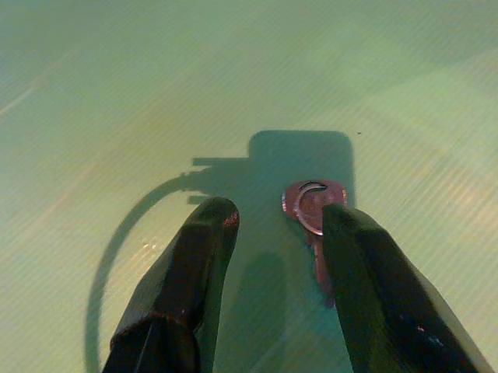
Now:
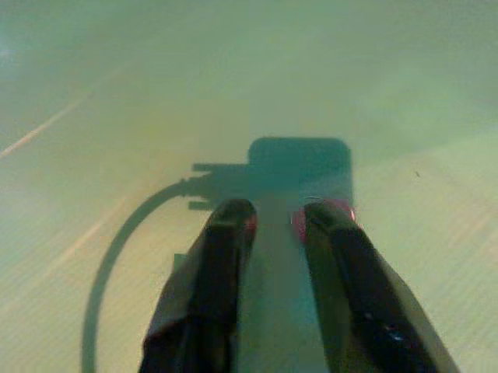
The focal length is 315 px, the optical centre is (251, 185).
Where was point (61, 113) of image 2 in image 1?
[22, 97]
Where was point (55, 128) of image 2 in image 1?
[17, 112]
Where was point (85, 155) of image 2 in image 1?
[46, 134]
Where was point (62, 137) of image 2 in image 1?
[24, 120]
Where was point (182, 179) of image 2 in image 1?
moved
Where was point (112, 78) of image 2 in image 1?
[69, 61]
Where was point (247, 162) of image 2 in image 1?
moved
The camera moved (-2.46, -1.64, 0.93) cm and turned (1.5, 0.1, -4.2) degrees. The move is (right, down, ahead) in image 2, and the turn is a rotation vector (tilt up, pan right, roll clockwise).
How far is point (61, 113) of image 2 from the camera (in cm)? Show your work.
Match in image 1: (22, 97)
Lens distortion: small
With the camera's turn undone = (22, 97) rotated by (-1.5, -0.1, 4.2) degrees = (30, 89)
Parallax in x = 30 - 61 = -31 px
Pixels from centre = 30 - 251 = -221 px
Depth = (focal length * move right - pixels from centre * move ahead) / parallax = (315 * (-2.46) - (-221) * 0.93) / (-31) = (-774.9 - (-205.53)) / (-31) = -569.37 / (-31) = 18.4 cm
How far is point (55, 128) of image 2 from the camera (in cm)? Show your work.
Match in image 1: (17, 112)
Lens distortion: small
With the camera's turn undone = (17, 112) rotated by (-1.5, -0.1, 4.2) degrees = (23, 104)
Parallax in x = 23 - 55 = -32 px
Pixels from centre = 23 - 251 = -228 px
Depth = (focal length * move right - pixels from centre * move ahead) / parallax = (315 * (-2.46) - (-228) * 0.93) / (-32) = (-774.9 - (-212.04)) / (-32) = -562.86 / (-32) = 17.6 cm
